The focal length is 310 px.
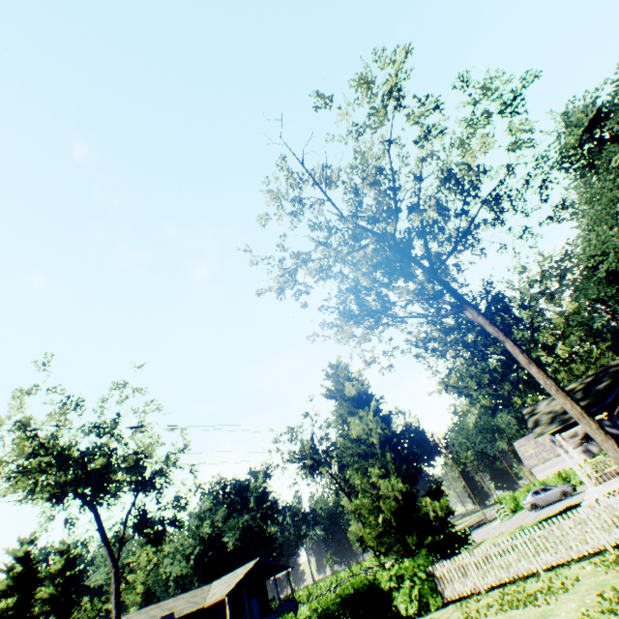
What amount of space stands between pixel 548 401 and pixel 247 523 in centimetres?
5288

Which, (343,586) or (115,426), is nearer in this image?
(343,586)

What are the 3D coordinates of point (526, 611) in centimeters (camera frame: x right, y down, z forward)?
(648, 902, 923)

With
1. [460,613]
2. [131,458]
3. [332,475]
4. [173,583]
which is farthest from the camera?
[173,583]

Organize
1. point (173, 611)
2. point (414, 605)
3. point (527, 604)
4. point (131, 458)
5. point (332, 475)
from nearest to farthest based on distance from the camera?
point (527, 604) < point (414, 605) < point (131, 458) < point (173, 611) < point (332, 475)

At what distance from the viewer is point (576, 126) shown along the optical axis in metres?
26.6

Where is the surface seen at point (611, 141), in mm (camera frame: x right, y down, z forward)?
(25894, -14376, 26516)

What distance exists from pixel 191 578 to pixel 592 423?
2848 inches

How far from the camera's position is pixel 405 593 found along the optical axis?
14.0 m

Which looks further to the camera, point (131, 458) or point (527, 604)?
point (131, 458)

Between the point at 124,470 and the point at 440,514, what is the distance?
23220 millimetres

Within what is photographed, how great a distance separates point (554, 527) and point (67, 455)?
32493mm

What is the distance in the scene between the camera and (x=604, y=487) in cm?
1773

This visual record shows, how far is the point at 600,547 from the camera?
36.1 ft

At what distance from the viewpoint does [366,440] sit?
2338cm

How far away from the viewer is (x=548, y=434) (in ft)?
65.6

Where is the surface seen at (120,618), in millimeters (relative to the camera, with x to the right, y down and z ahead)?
(-13422, 21934, 21969)

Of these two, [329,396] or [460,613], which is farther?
[329,396]

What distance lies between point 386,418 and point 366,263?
13.9 metres

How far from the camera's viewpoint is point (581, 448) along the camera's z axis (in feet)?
153

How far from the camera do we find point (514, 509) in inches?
1521

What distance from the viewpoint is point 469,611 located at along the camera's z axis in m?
11.2

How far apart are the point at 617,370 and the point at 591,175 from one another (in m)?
21.3
